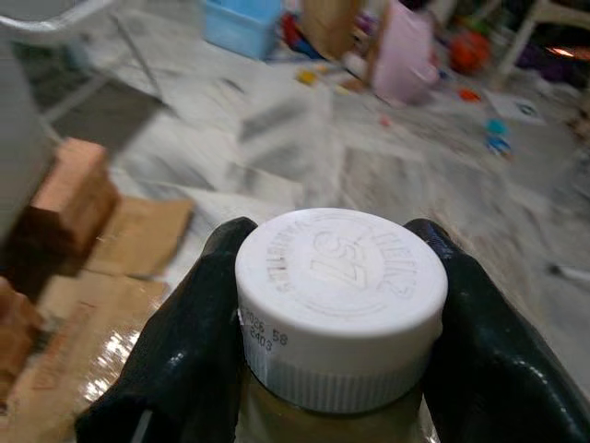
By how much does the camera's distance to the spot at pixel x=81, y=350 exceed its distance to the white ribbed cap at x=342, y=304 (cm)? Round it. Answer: 69 centimeters
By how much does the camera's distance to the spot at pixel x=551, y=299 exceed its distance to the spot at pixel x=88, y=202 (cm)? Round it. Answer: 23 centimeters
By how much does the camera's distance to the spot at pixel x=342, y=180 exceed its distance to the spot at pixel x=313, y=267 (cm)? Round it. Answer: 112 centimeters
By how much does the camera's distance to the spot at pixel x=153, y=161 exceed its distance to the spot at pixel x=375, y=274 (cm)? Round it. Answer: 101 centimeters
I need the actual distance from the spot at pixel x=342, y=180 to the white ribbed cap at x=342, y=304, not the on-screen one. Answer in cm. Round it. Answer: 114 centimeters
